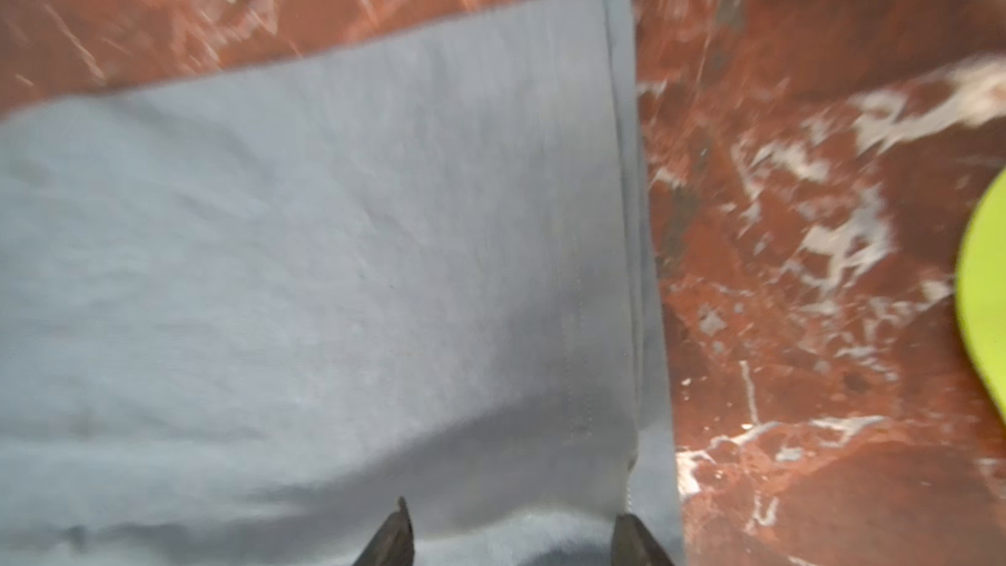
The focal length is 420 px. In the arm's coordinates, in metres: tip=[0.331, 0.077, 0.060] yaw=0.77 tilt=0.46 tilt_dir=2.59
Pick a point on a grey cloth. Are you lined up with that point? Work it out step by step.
Grey cloth: pixel (294, 293)
Spot straight below the gripper: (520, 447)
Error right in the picture ≈ -0.079 m
Error up in the picture ≈ 0.049 m
Picture right, in the arm's axes = (cos(yaw), sin(yaw)) = (cos(0.77), sin(0.77)) = (0.718, 0.696)
Picture up, in the arm's axes = (-sin(yaw), cos(yaw)) = (-0.696, 0.718)
Move = error right * picture right + error up * picture up = -0.079 * (0.718, 0.696) + 0.049 * (-0.696, 0.718) = (-0.091, -0.020) m
New position = tip + move = (0.331, 0.077) + (-0.091, -0.020) = (0.240, 0.057) m
Distance to move = sqrt((-0.091)^2 + (-0.020)^2) = 0.093 m
Lined up (within 0.02 m)? 0.093 >= 0.02, so no
